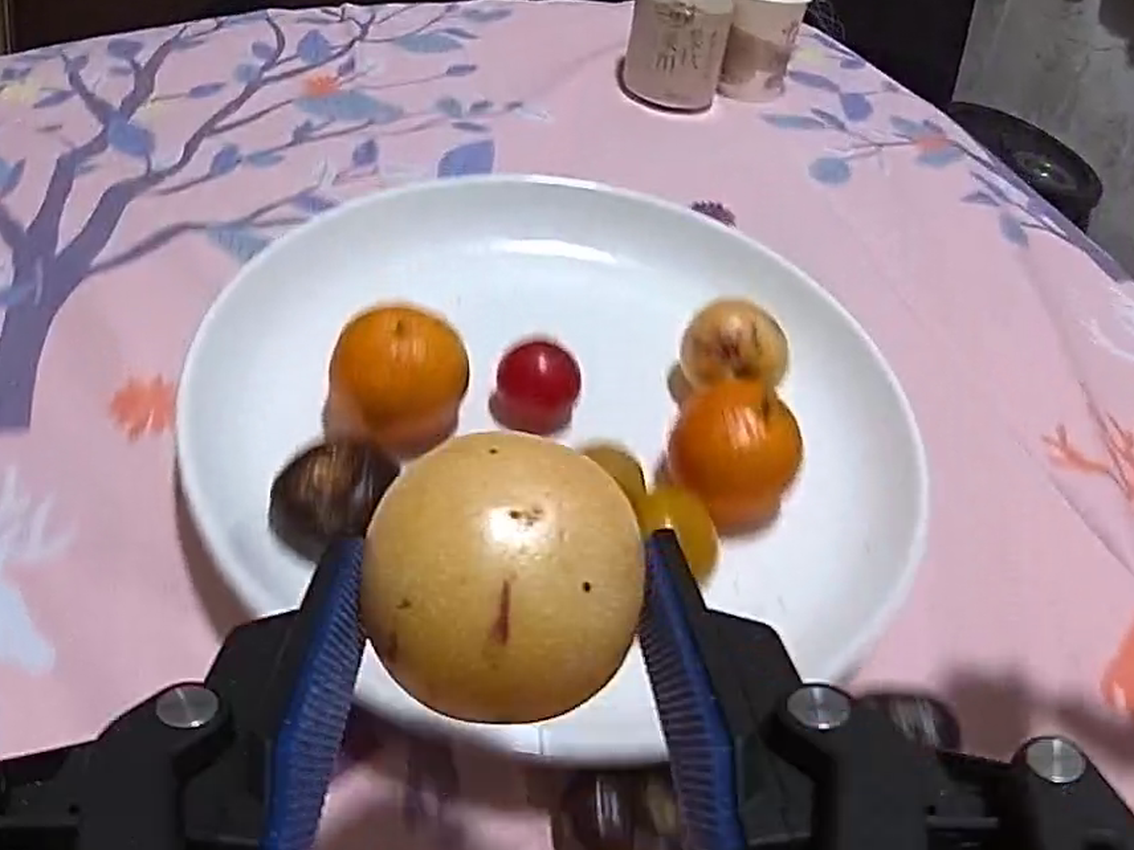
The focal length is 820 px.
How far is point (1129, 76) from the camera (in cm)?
116.6
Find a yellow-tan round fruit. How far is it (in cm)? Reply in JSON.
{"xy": [500, 554], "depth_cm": 10.4}
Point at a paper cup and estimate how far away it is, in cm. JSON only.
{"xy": [773, 3], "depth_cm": 49.0}
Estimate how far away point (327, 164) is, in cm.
42.9
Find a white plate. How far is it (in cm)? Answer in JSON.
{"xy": [603, 273], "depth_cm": 35.6}
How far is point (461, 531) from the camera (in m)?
0.106
